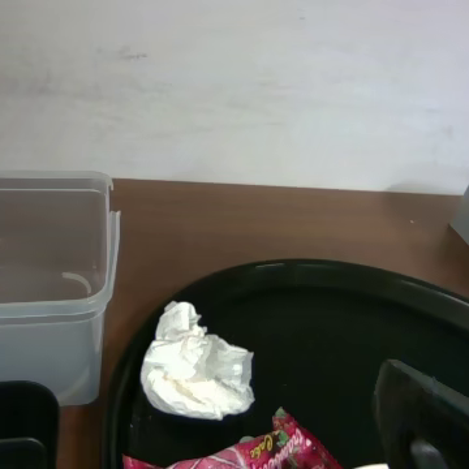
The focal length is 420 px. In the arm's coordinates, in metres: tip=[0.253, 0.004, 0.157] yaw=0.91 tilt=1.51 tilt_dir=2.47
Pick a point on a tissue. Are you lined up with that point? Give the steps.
Tissue: pixel (196, 366)
Spot straight below the gripper: below the picture
Gap right in the picture ~ 0.024 m
Gap up in the picture ~ 0.139 m
Picture right, in the arm's axes = (cos(yaw), sin(yaw)) = (cos(0.91), sin(0.91)) = (0.614, 0.790)
Picture up, in the arm's axes = (-sin(yaw), cos(yaw)) = (-0.790, 0.614)
Move = gap right * picture right + gap up * picture up = 0.024 * (0.614, 0.790) + 0.139 * (-0.790, 0.614) = (-0.095, 0.104) m
Goal = tip + move = (0.253, 0.004) + (-0.095, 0.104) = (0.158, 0.108) m
Length of the move = sqrt((-0.095)**2 + 0.104**2) = 0.141 m
Lined up (within 0.02 m)? 0.141 >= 0.02, so no
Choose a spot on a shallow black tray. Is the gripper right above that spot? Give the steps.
Shallow black tray: pixel (326, 317)
Spot straight below the gripper: below the picture
Gap right in the picture ~ 0.147 m
Gap up in the picture ~ 0.228 m
Picture right, in the arm's axes = (cos(yaw), sin(yaw)) = (cos(0.91), sin(0.91)) = (0.614, 0.790)
Picture up, in the arm's axes = (-sin(yaw), cos(yaw)) = (-0.790, 0.614)
Move = gap right * picture right + gap up * picture up = 0.147 * (0.614, 0.790) + 0.228 * (-0.790, 0.614) = (-0.090, 0.256) m
Goal = tip + move = (0.253, 0.004) + (-0.090, 0.256) = (0.163, 0.260) m
Length of the move = sqrt((-0.090)**2 + 0.256**2) = 0.271 m
Lined up (within 0.02 m)? 0.271 >= 0.02, so no
